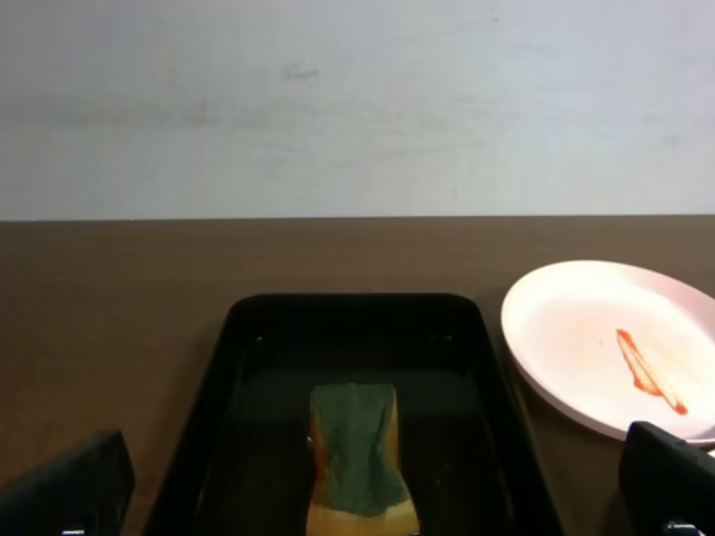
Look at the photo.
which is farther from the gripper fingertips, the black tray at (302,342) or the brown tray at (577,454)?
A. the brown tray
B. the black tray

B

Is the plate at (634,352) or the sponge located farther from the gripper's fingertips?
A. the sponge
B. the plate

B

